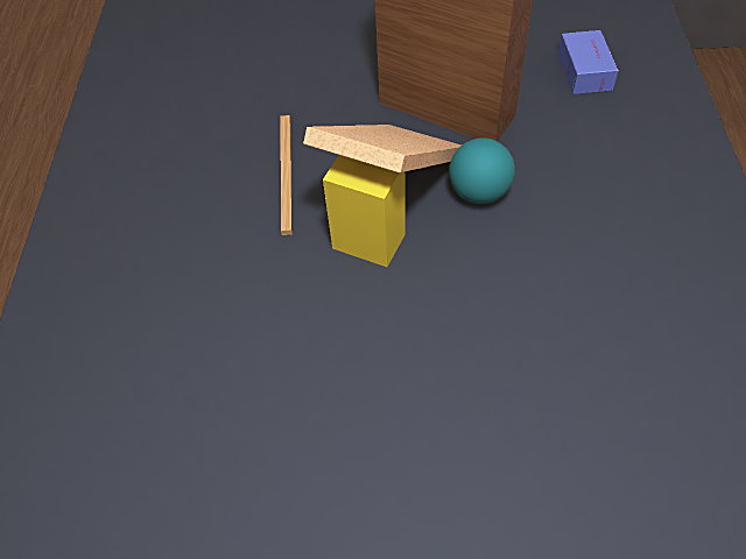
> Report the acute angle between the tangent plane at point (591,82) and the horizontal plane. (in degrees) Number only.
90
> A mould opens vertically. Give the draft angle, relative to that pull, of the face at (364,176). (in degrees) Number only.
90
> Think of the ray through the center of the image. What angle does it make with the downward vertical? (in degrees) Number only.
36
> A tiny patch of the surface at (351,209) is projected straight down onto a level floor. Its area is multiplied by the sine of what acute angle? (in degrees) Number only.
0
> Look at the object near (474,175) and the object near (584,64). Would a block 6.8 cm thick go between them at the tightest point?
yep
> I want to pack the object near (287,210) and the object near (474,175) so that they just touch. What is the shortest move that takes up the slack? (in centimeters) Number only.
14.2
